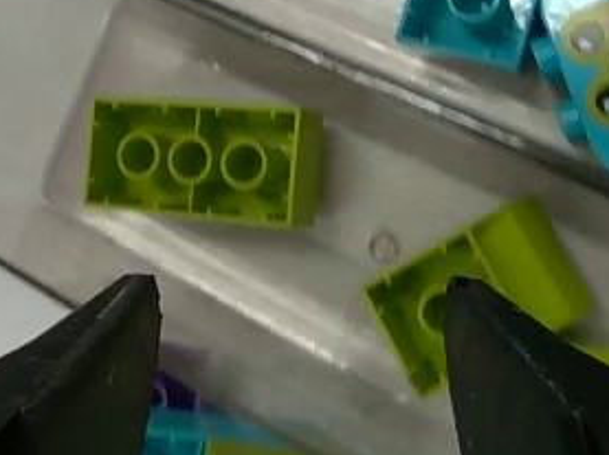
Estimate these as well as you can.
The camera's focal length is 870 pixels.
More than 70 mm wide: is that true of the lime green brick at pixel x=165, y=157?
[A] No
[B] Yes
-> [A]
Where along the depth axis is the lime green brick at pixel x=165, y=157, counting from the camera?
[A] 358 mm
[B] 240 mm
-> [B]
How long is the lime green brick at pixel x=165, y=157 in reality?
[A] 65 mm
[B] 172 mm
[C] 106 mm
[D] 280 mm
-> [A]
